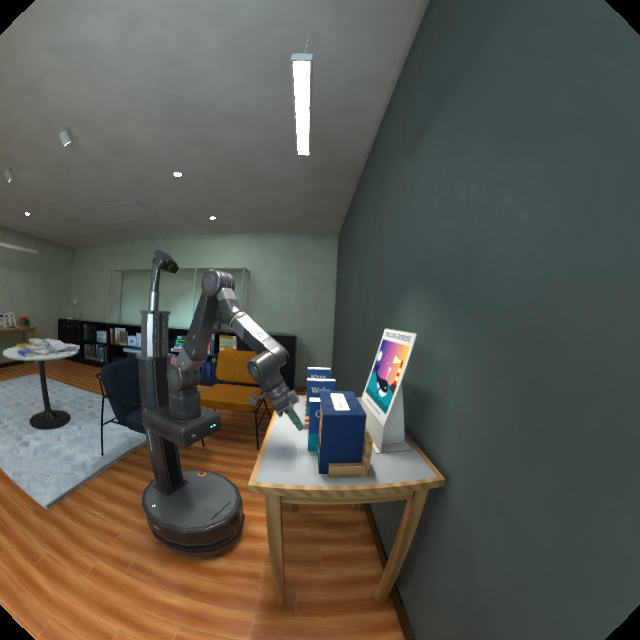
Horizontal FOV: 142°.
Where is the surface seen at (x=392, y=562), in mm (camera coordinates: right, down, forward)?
(259, 867, 606)

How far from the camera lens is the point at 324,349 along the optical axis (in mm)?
4294

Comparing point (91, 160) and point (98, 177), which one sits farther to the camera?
point (98, 177)

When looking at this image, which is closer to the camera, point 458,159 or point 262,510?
point 458,159

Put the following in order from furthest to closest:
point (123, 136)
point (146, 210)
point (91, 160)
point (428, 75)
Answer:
1. point (146, 210)
2. point (91, 160)
3. point (123, 136)
4. point (428, 75)

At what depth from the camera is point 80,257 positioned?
4.033 meters

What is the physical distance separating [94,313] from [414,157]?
6.189 meters

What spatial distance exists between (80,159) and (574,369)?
3.289 metres

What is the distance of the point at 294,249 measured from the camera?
424.6cm

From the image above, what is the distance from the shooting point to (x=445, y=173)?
0.683 meters

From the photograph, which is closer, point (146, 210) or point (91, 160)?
point (91, 160)

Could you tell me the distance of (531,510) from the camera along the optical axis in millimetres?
263

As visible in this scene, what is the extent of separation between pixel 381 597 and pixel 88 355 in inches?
230.72

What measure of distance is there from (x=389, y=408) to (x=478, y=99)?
3.156 feet

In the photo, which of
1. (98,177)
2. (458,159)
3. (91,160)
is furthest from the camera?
(98,177)

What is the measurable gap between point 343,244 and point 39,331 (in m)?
6.385

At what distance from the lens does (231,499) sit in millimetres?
1058

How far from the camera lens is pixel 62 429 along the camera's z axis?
1.440 m

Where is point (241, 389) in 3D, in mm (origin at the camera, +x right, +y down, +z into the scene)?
(-800, 708, 2484)

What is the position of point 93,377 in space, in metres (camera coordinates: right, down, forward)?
(-3.850, 0.977, 3.116)

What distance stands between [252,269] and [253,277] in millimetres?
140

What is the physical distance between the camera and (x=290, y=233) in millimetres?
4199

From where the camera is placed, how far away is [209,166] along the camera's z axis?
2008mm
